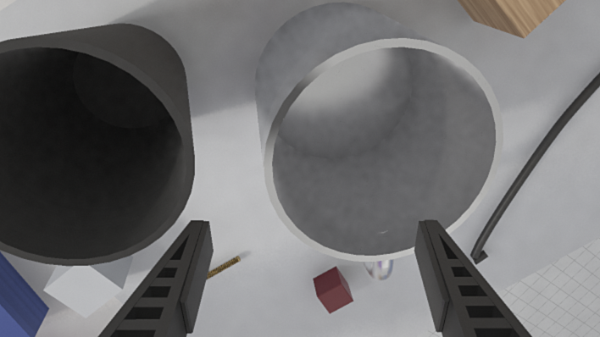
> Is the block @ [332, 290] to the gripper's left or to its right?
Horizontally, the block @ [332, 290] is offset from the gripper to the right.
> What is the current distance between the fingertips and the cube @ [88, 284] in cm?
The separation between the fingertips and the cube @ [88, 284] measures 17.2 cm.
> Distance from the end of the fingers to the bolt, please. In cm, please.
The gap between the jaw tips and the bolt is about 16.8 cm.
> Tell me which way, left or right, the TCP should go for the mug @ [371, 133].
Relative to my fingers, the mug @ [371, 133] is on my right.
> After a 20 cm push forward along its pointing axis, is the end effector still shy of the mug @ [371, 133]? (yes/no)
no
